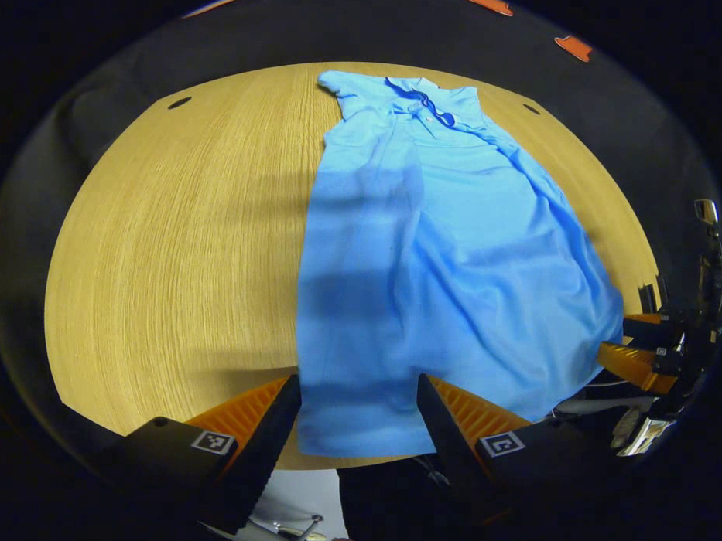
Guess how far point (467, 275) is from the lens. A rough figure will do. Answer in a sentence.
The range from the camera to point (467, 275) is 178 mm.
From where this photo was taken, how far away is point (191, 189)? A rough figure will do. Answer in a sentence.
Point (191, 189) has a depth from the camera of 194 mm.
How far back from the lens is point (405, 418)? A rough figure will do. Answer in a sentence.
The distance from the camera to point (405, 418) is 136 mm.
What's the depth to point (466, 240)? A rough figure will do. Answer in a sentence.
The z-distance from the camera to point (466, 240) is 195 mm.
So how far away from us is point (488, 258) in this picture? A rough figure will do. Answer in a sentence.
Judging by eye, point (488, 258) is 186 mm from the camera.
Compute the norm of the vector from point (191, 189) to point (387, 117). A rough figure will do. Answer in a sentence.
The distance of point (191, 189) from point (387, 117) is about 242 mm.
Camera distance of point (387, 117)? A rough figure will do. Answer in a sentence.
Seen from the camera, point (387, 117) lies at a depth of 249 mm.
